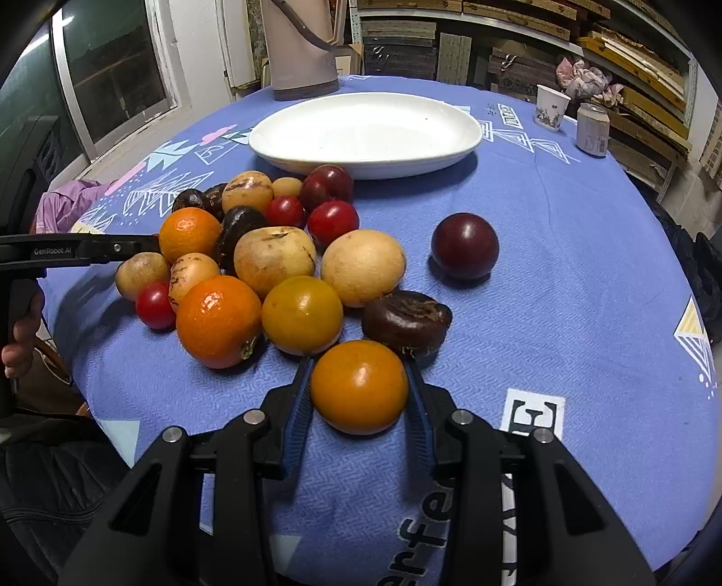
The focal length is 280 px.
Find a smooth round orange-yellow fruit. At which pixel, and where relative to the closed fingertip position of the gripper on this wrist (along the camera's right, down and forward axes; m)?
(360,386), offset (0.000, -0.005, -0.037)

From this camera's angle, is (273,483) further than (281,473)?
Yes

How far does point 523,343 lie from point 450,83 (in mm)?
1535

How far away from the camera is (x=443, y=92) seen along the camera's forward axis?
0.482 metres

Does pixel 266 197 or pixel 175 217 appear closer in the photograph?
pixel 175 217

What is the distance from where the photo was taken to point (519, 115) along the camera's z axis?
0.404 metres

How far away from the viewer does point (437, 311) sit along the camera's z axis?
0.113 meters

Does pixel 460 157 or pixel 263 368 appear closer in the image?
pixel 263 368

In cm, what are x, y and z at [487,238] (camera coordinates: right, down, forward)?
(7.1, -3.2, 13.7)

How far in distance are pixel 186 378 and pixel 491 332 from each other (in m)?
0.169

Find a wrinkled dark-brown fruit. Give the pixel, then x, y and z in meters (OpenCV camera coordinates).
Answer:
(406, 321), at (0.020, 0.010, 0.109)

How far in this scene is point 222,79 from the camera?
1.088 m

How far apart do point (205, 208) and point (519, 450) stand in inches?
9.54

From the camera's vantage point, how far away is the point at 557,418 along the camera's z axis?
0.339 feet

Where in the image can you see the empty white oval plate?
[465,144]

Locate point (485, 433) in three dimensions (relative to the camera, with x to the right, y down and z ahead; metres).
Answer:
(0.037, 0.039, 0.066)

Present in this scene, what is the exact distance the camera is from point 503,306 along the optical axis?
5.81 inches

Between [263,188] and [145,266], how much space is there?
0.332ft

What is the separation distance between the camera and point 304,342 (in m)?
0.115

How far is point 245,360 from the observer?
135mm
